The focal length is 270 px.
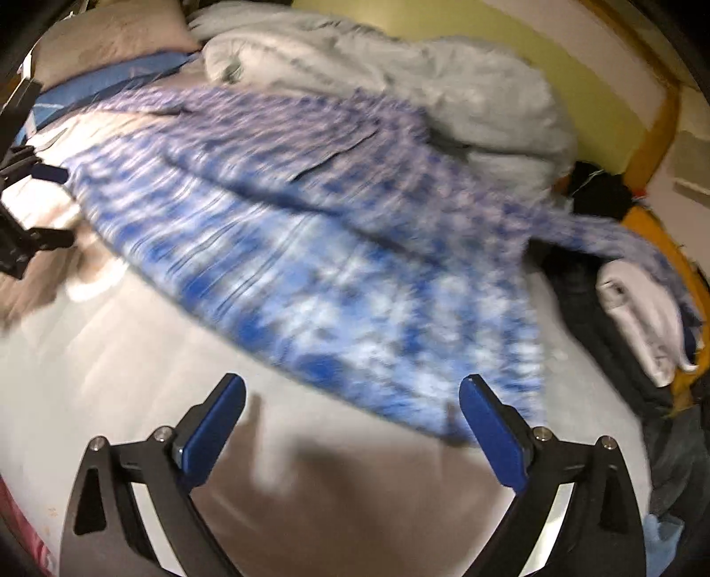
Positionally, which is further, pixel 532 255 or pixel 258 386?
pixel 532 255

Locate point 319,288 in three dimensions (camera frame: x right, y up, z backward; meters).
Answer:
(-0.022, 0.007, -0.179)

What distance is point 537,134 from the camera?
401 millimetres

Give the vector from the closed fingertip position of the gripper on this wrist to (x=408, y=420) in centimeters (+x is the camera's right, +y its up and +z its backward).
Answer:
(2.9, -2.8, -0.5)

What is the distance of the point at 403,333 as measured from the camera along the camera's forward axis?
0.577 ft

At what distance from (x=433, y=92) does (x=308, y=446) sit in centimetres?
64.5

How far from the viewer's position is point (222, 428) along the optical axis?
0.08m

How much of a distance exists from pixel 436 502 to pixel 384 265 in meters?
0.17

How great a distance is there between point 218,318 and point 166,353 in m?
0.04

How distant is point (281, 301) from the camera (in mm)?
163

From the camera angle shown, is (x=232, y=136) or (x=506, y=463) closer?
(x=506, y=463)

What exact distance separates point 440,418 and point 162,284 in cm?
18.9

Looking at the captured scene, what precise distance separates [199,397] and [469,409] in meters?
0.13

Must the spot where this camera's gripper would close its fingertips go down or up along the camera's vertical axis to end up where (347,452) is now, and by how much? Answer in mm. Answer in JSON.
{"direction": "down", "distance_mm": 40}

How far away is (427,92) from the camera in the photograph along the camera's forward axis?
44.8 centimetres

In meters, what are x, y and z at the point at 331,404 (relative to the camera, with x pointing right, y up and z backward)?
(-0.011, -0.055, -0.134)

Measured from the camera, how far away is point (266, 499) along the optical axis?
97 mm

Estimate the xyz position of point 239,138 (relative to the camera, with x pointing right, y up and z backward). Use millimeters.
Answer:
(-159, 228, -312)

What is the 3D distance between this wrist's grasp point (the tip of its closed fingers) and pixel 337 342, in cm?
3.0

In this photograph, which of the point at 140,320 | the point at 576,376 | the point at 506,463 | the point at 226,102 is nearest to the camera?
the point at 506,463

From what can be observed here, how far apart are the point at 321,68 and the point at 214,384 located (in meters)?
0.67

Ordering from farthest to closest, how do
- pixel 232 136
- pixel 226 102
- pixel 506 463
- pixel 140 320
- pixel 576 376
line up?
pixel 226 102 > pixel 232 136 > pixel 576 376 > pixel 140 320 > pixel 506 463

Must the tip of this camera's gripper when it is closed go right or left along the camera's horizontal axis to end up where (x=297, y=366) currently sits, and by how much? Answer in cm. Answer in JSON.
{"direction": "left", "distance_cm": 3.0}

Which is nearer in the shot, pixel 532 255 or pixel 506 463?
pixel 506 463

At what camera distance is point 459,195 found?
35.2 cm

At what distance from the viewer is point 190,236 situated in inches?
6.82

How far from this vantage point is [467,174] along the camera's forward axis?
0.43 meters
